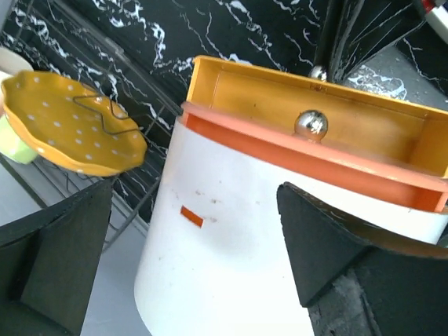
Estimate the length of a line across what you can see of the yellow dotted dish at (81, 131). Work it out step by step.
Real size ≈ 18.4 cm
Edge pixels: (1, 88), (142, 163)
Size in pixels = √((142 - 1)² + (163 - 88)²) = 160 px
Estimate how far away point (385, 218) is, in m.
0.176
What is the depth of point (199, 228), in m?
0.210
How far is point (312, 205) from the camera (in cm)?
10.9
